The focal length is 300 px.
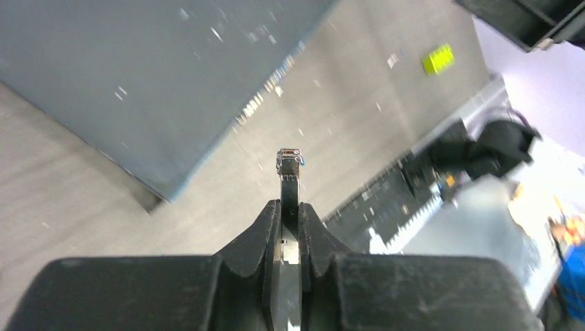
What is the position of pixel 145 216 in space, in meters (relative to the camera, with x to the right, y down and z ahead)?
(-0.157, 0.053, 0.317)

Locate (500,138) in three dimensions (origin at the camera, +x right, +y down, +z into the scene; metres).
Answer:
(0.307, -0.043, 0.435)

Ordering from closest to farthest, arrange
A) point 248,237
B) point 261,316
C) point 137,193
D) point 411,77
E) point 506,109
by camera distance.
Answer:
point 261,316, point 248,237, point 137,193, point 411,77, point 506,109

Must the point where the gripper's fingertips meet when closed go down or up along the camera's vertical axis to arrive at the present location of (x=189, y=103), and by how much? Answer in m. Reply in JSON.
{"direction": "up", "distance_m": 0.082}

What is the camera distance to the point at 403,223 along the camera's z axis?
51.5cm

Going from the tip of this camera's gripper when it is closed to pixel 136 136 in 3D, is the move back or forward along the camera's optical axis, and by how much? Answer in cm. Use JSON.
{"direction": "forward", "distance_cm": 12.4}

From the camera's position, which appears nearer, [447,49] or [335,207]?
[335,207]

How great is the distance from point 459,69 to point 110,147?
635mm

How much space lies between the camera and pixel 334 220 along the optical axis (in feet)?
1.45

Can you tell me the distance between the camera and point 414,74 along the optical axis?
53.2 centimetres

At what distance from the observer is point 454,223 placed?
1.934ft

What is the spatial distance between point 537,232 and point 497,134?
516 mm

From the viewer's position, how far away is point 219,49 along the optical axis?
31.3 cm

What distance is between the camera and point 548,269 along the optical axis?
80.9cm

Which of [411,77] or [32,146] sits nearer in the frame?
[32,146]

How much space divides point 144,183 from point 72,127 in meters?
0.07

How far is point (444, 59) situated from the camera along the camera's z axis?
1.805 feet

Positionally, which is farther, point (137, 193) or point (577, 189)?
point (577, 189)

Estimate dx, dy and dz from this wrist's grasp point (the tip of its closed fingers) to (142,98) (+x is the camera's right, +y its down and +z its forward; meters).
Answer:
(-0.137, -0.082, 0.127)

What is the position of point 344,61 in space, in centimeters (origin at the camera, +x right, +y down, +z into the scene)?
(7.9, -16.1, 45.2)

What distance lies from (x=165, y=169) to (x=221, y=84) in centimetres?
10.5

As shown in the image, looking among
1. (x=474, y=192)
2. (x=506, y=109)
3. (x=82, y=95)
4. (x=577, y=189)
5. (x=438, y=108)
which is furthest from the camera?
(x=506, y=109)

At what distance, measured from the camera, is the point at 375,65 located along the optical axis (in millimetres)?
485

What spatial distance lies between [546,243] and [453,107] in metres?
0.53

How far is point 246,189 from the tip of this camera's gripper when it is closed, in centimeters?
23.1

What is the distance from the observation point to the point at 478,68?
639 mm

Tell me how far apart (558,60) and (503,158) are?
0.34 metres
